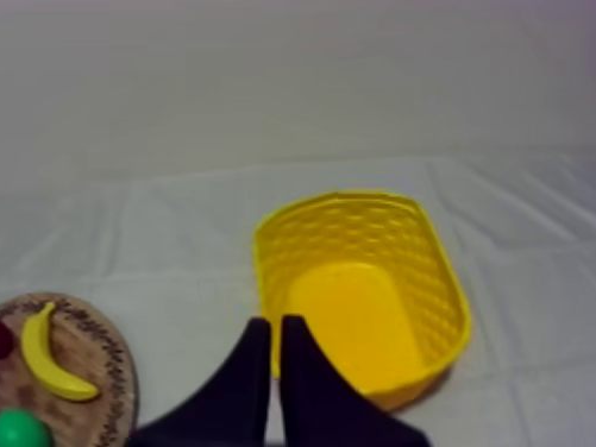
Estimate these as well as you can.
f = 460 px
> Please report the distance between the lens and the yellow basket at [441, 279].
423 mm
> Please report the distance between the lens and the spot at [470, 104].
618 mm
> Please report the distance between the lens and the spot at [512, 158].
655 mm
> Please report the distance between the lens and the spot at [196, 266].
548 mm
